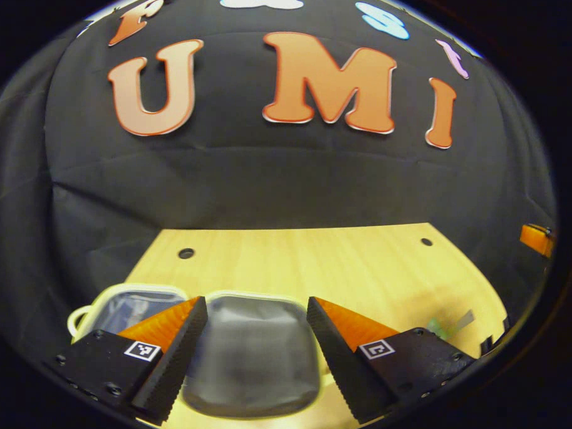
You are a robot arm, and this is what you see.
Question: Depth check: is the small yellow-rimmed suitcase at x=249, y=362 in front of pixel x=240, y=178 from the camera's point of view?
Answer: yep

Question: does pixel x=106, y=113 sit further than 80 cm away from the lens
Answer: nope

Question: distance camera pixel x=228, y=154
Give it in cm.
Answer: I'd say 51.6 cm.

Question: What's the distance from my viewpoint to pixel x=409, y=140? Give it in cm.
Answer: 53.4 cm or so.

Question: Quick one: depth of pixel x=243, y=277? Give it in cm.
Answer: 47.6 cm or so.

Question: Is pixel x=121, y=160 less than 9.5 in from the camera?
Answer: nope

